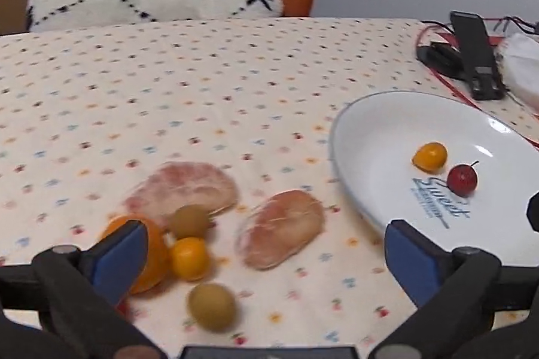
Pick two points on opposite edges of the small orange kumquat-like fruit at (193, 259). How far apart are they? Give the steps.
Physical size ≈ 2.3 cm
Edge pixels: (171, 262), (211, 257)
Apparent size = √((211 − 171)² + (262 − 257)²) = 40 px
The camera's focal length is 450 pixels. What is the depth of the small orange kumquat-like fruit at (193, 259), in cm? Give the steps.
Distance from the camera = focal length × physical size / apparent size = 450 × 2.3 / 40 = 25.9 cm
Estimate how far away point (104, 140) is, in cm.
33.8
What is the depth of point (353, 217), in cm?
30.9
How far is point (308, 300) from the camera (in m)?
0.25
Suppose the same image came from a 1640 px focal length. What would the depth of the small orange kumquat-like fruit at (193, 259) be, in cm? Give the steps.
Distance from the camera = focal length × physical size / apparent size = 1640 × 2.3 / 40 = 94.3 cm
